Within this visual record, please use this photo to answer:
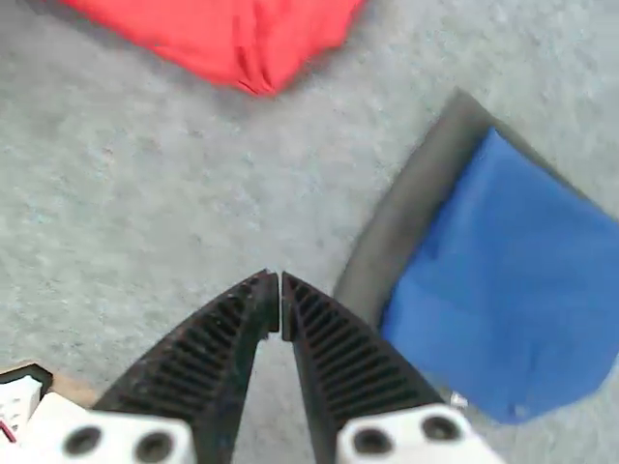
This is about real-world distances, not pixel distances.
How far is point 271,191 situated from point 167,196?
2.32 inches

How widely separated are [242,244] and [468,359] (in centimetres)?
15.5

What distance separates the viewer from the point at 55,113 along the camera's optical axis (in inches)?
9.07

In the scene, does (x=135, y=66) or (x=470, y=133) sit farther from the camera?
(x=470, y=133)

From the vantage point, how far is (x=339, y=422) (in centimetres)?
8.1

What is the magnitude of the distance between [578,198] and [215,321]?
251 millimetres

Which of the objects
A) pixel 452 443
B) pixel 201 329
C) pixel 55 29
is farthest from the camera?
pixel 55 29

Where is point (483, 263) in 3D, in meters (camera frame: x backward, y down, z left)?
(-0.263, 0.022, -0.107)

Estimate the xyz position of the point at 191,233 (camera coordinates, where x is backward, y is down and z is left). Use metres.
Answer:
(-0.258, 0.004, 0.066)

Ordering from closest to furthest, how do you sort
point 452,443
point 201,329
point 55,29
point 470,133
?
1. point 452,443
2. point 201,329
3. point 55,29
4. point 470,133

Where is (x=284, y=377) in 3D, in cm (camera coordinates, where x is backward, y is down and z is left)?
(-29.3, 10.0, 1.3)

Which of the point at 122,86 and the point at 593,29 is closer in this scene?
the point at 122,86

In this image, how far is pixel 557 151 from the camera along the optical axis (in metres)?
0.287

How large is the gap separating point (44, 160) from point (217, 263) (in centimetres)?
10.7

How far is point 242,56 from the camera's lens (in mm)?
213

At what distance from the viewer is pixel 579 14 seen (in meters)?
0.268

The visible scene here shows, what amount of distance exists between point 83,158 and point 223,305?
16.8 cm

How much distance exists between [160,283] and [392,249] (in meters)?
0.141

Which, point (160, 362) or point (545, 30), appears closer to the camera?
point (160, 362)

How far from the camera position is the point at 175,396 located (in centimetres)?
8.4

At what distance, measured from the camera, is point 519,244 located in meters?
0.269

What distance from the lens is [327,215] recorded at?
0.885 ft

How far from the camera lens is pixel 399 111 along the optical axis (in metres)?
0.262
